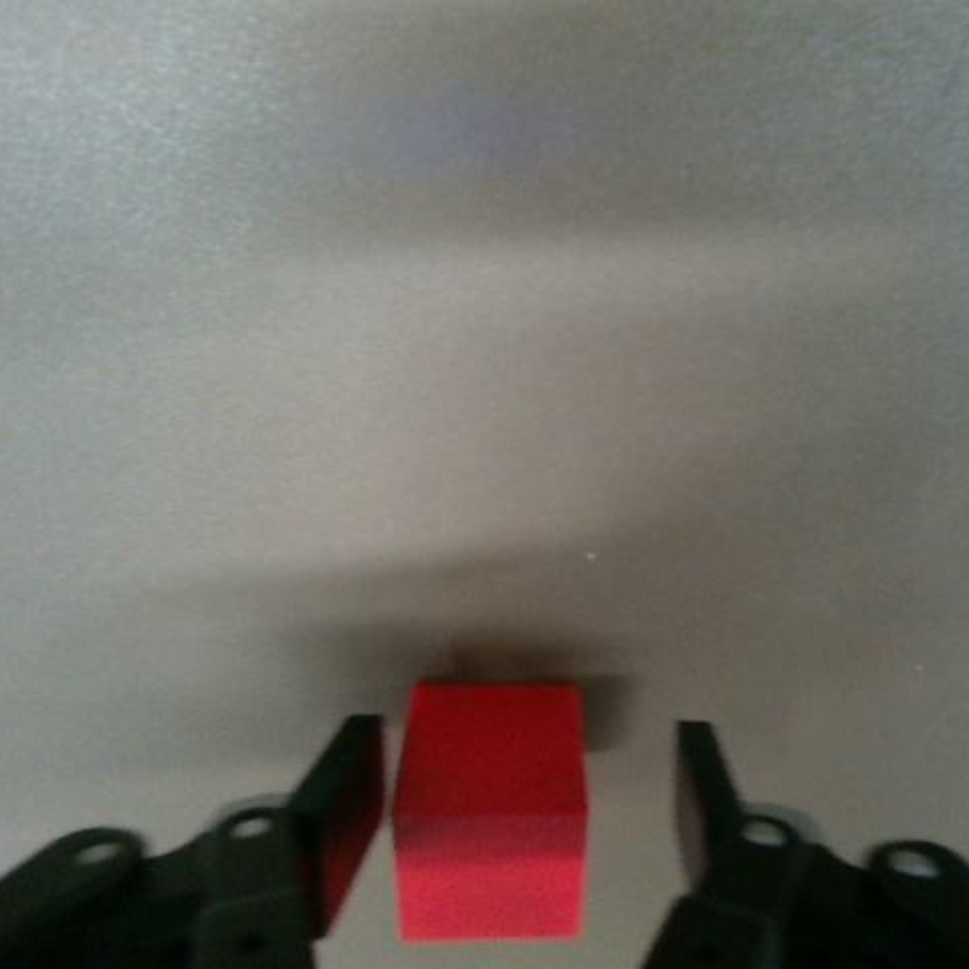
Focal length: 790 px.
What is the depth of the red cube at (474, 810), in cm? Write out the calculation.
Real size ≈ 3.4 cm
Edges: (392, 810), (586, 810)
Size in the image = 586 − 392 = 194 px
Distance = focal length × real size / size in the image = 790 × 3.4 / 194 = 13.8 cm
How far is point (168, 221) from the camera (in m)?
0.118
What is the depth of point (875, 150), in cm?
11.9
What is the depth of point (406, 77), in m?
0.112
